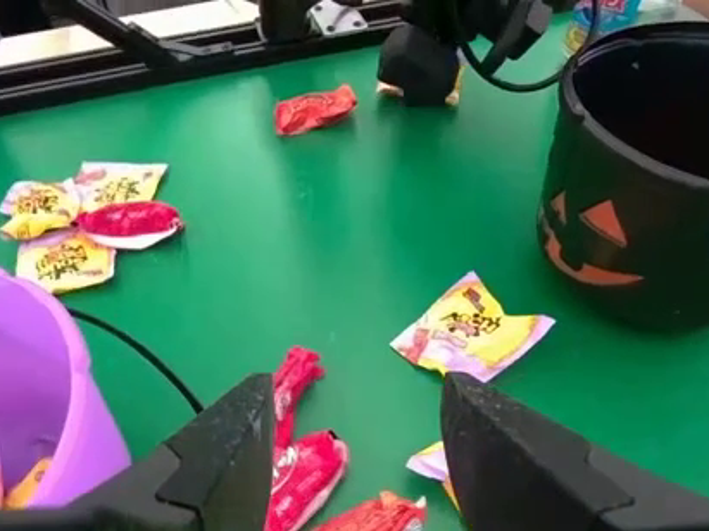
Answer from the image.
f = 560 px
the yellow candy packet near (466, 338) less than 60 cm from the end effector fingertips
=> Yep
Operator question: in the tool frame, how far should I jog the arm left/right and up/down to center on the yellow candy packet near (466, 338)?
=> Right 9.1 cm / down 8.7 cm
